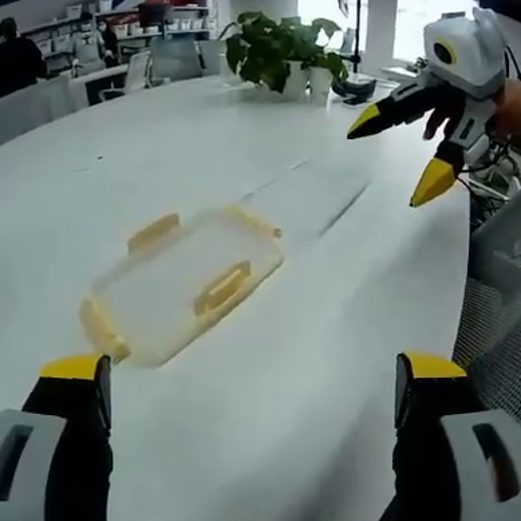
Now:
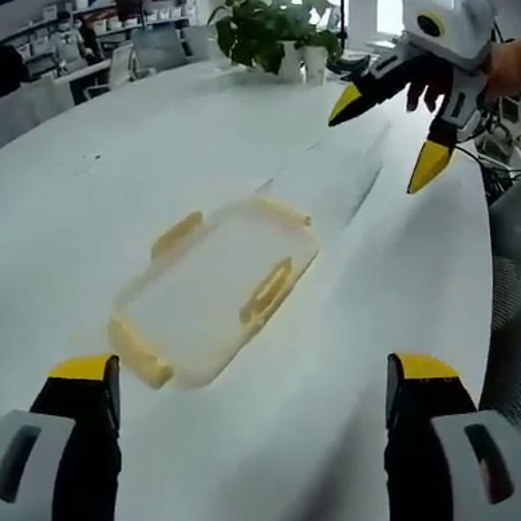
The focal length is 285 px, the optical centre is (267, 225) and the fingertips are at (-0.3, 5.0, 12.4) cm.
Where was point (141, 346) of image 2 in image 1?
[106, 325]
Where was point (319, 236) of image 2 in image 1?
[285, 247]
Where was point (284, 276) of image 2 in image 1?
[241, 278]
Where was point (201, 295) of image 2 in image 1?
[167, 288]
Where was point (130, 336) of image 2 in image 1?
[99, 317]
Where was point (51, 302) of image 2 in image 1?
[37, 282]
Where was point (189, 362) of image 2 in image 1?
[147, 345]
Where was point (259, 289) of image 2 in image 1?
[213, 285]
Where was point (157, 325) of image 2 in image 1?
[124, 310]
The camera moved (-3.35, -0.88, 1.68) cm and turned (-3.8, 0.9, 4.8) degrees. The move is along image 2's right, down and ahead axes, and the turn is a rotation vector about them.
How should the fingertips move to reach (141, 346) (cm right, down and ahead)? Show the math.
In image 1: (106, 325)
Lens distortion: too large to triangulate
Estimated depth ≈ 17.6 cm
Right of the camera ≈ -9.0 cm
Down from the camera ≈ 8.6 cm
Offset = (right, down, depth) - fingertips = (-9.0, 8.6, 17.6) - (-0.3, 5.0, 12.4) = (-8.7, 3.6, 5.2) cm
Between the fingers? no
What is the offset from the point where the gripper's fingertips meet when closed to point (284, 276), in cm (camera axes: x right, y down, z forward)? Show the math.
In image 1: (241, 278)
Lens distortion: small
With the camera's turn undone = (241, 278) rotated by (3.8, -0.9, -4.8) degrees = (240, 261)
Parallax in x = 240 - 284 = -44 px
Pixels from centre = 240 - 267 = -27 px
Depth = (focal length × move right - pixels from centre × move ahead) / parallax = (285 × (-3.35) - (-27) × 1.68) / (-44) = (-954.75 - (-45.36)) / (-44) = -909.39 / (-44) = 20.7 cm
Right of the camera = (x - centre x) × depth / focal length = (284 - 267) × 20.7 / 285 = 1.2 cm
Down from the camera = (y - centre y) × depth / focal length = (276 - 225) × 20.7 / 285 = 3.7 cm
Offset = (right, down, depth) - fingertips = (1.2, 3.7, 20.7) - (-0.3, 5.0, 12.4) = (1.5, -1.3, 8.3) cm
Between the fingers? no
